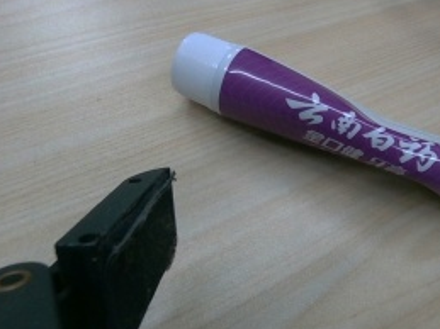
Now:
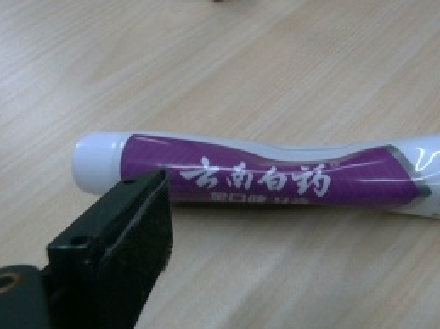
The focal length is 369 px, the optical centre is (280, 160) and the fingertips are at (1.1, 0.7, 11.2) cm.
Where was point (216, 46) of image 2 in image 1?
[327, 6]
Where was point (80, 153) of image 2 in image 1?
[187, 48]
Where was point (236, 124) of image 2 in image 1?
[332, 83]
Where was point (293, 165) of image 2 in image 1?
[401, 132]
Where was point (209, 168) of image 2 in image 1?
[319, 105]
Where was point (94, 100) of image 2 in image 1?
[195, 11]
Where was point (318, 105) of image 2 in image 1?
[418, 94]
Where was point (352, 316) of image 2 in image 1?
[407, 299]
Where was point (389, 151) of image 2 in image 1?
out of view
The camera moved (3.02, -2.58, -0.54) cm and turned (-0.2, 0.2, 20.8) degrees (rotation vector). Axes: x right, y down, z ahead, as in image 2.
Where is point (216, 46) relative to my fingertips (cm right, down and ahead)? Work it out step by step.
Same point in image 1: (327, 6)
Lens distortion: small
Corrected for the turn = (327, 6) rotated by (0.2, -0.2, -20.8) degrees = (268, -2)
Shift in x = 268 - 216 = 52 px
Pixels from centre = 268 - 280 = -12 px
Depth = (focal length * move right - pixels from centre * move ahead) / shift = (369 * 3.02 - (-12) * (-0.54)) / 52 = (1114.38 - 6.48) / 52 = 1107.9 / 52 = 21.3 cm
Right of the camera = (x - centre x) * depth / focal length = (216 - 280) * 21.3 / 369 = -3.7 cm
Down from the camera = (y - centre y) * depth / focal length = (46 - 160) * 21.3 / 369 = -6.6 cm
Offset = (right, down, depth) - fingertips = (-3.7, -6.6, 21.3) - (1.1, 0.7, 11.2) = (-4.8, -7.3, 10.1) cm
Is that point where the fingertips would close? no
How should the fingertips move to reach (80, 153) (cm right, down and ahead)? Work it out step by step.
Same point in image 1: (187, 48)
Lens distortion: small
Corrected for the turn = (187, 48) rotated by (0.2, -0.2, -20.8) degrees = (152, 87)
Shift in x = 152 - 80 = 72 px
Pixels from centre = 152 - 280 = -128 px
Depth = (focal length * move right - pixels from centre * move ahead) / shift = (369 * 3.02 - (-128) * (-0.54)) / 72 = (1114.38 - 69.12) / 72 = 1045.26 / 72 = 14.5 cm
Right of the camera = (x - centre x) * depth / focal length = (80 - 280) * 14.5 / 369 = -7.9 cm
Down from the camera = (y - centre y) * depth / focal length = (153 - 160) * 14.5 / 369 = -0.3 cm
Offset = (right, down, depth) - fingertips = (-7.9, -0.3, 14.5) - (1.1, 0.7, 11.2) = (-9.0, -1.0, 3.3) cm
Is that point where the fingertips would close? no
